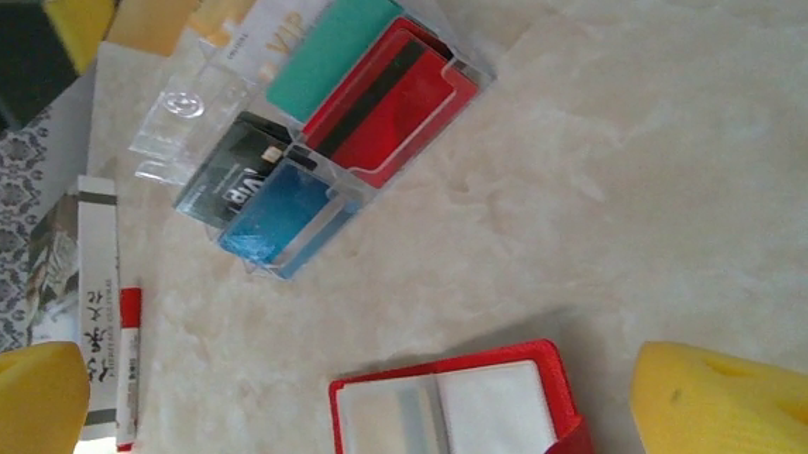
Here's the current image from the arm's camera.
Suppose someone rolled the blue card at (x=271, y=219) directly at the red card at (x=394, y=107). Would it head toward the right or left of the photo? Right
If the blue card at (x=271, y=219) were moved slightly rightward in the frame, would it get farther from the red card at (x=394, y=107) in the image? No
